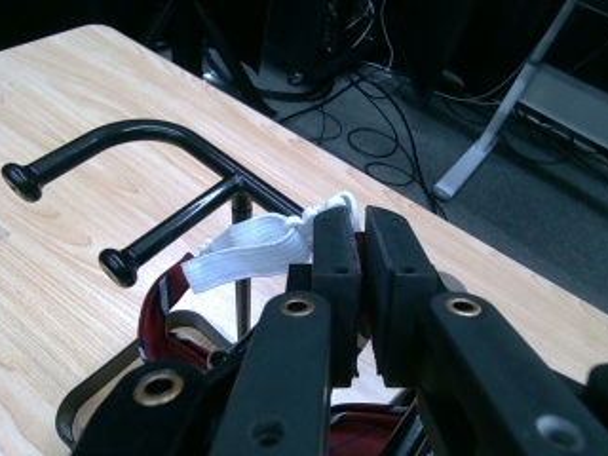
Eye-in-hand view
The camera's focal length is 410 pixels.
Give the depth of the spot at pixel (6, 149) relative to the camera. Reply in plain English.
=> The depth of the spot at pixel (6, 149) is 390 mm.
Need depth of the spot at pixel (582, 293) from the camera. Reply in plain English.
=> The estimated depth of the spot at pixel (582, 293) from the camera is 1191 mm.
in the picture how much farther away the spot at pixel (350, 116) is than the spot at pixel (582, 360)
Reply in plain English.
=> The camera's distance to the spot at pixel (350, 116) is greater than its distance to the spot at pixel (582, 360) by 1248 mm.
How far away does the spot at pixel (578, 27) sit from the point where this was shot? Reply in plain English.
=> Seen from the camera, the spot at pixel (578, 27) lies at a depth of 1336 mm.
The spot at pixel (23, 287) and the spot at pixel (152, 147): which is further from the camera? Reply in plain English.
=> Comparing the spot at pixel (23, 287) with the spot at pixel (152, 147), the object at greater depth is the spot at pixel (152, 147).
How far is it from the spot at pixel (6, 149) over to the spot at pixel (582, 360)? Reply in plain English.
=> A string stretched from the spot at pixel (6, 149) to the spot at pixel (582, 360) would measure 540 mm.
